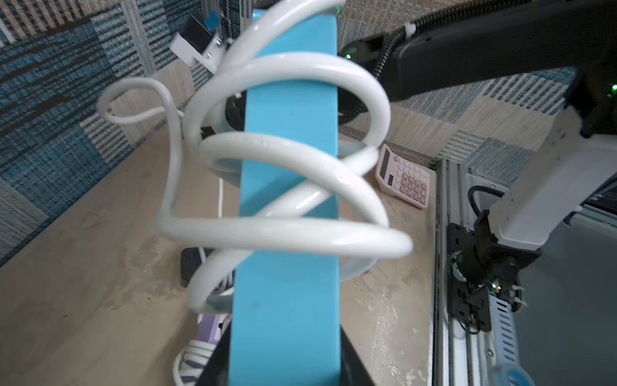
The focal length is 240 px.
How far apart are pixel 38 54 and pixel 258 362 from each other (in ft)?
1.745

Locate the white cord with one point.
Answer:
[286, 234]

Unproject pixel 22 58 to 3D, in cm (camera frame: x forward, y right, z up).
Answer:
(30.3, -41.7, 18.4)

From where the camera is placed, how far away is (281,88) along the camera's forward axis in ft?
0.254

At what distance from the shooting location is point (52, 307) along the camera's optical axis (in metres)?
0.332

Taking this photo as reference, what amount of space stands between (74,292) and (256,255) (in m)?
0.477

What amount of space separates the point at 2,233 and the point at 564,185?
0.811m

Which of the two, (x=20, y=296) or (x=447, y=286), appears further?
(x=447, y=286)

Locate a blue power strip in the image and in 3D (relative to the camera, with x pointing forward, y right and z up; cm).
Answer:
[286, 129], at (7.6, -0.7, 1.9)

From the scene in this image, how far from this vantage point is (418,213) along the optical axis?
585mm

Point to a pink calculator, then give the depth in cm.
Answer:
(403, 176), 61.5 cm

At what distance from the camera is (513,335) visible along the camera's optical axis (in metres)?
0.465

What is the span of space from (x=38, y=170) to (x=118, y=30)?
0.284m

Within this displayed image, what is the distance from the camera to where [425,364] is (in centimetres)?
41.2

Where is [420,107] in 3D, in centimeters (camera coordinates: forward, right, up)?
(62.9, 27.8, 20.3)

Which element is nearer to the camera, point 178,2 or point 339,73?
point 339,73

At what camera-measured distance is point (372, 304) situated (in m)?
0.445

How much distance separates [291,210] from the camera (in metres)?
0.064

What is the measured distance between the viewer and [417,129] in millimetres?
673

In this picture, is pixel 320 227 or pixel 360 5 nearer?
pixel 320 227
